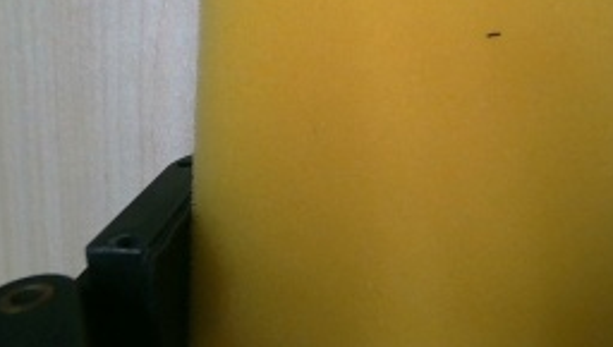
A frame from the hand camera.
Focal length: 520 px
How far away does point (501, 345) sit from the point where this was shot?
6.1 cm

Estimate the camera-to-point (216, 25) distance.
6.7 cm

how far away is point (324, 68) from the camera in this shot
6.2 cm

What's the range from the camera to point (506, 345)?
6.1 cm

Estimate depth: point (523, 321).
6.0 cm

